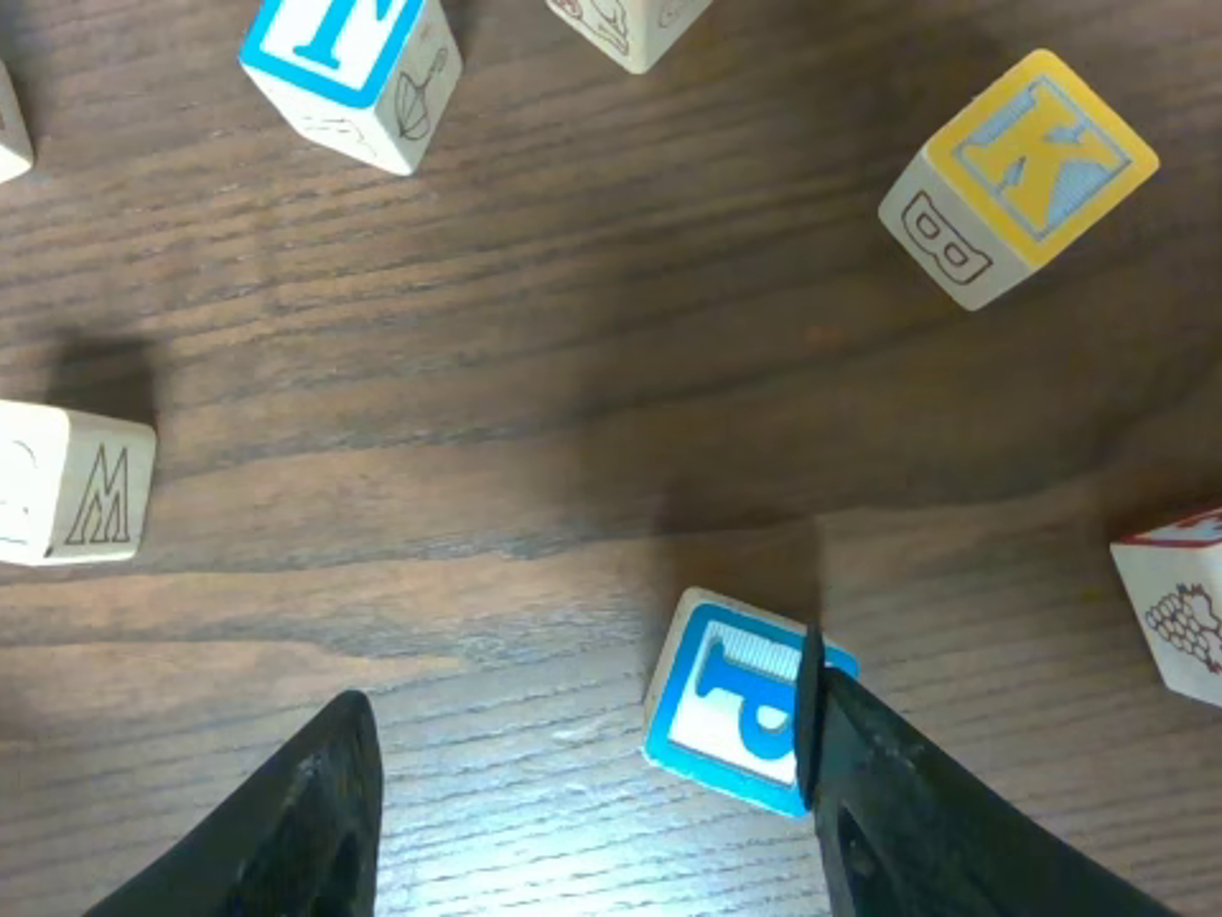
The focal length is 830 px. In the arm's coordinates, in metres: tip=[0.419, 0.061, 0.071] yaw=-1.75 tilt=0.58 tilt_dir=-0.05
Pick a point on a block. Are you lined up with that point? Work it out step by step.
Block: pixel (1029, 166)
Spot straight below the gripper: (604, 676)
Error right in the picture ≈ 0.076 m
Error up in the picture ≈ 0.093 m
Picture right, in the arm's axes = (cos(yaw), sin(yaw)) = (cos(-1.75), sin(-1.75)) = (-0.178, -0.984)
Picture up, in the arm's axes = (-sin(yaw), cos(yaw)) = (0.984, -0.178)
Move = error right × picture right + error up × picture up = 0.076 × (-0.178, -0.984) + 0.093 × (0.984, -0.178) = (0.078, -0.091) m
Goal = tip + move = (0.419, 0.061) + (0.078, -0.091) = (0.497, -0.030) m
Length of the move = √(0.078² + (-0.091)²) = 0.120 m
Lined up (within 0.02 m)? 0.120 ≥ 0.02, so no
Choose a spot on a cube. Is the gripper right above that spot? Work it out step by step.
Cube: pixel (352, 62)
Spot straight below the gripper: (604, 676)
Error right in the picture ≈ -0.047 m
Error up in the picture ≈ 0.118 m
Picture right, in the arm's axes = (cos(yaw), sin(yaw)) = (cos(-1.75), sin(-1.75)) = (-0.178, -0.984)
Picture up, in the arm's axes = (-sin(yaw), cos(yaw)) = (0.984, -0.178)
Move = error right × picture right + error up × picture up = -0.047 × (-0.178, -0.984) + 0.118 × (0.984, -0.178) = (0.124, 0.025) m
Goal = tip + move = (0.419, 0.061) + (0.124, 0.025) = (0.543, 0.086) m
Length of the move = √(0.124² + 0.025²) = 0.126 m
Lined up (within 0.02 m)? 0.126 ≥ 0.02, so no
